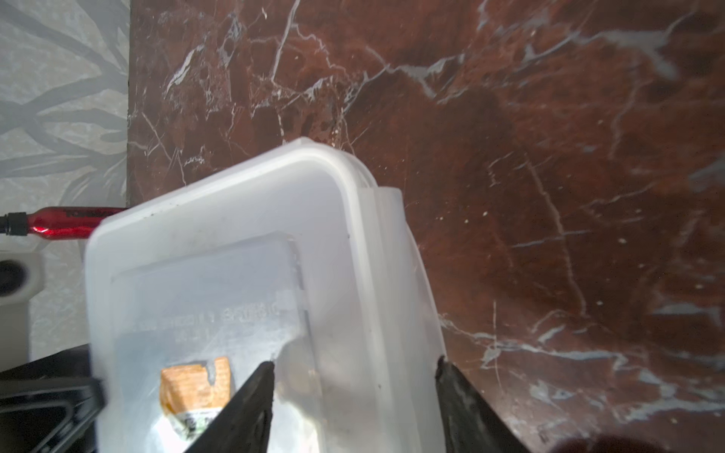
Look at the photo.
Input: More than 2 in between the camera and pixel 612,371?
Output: yes
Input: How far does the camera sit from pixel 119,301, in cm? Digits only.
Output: 13.8
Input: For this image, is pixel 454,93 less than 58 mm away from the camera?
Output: no
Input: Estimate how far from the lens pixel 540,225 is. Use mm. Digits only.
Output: 116
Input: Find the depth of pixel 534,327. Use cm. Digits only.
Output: 11.9
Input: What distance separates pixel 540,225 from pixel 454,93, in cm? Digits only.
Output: 7.6
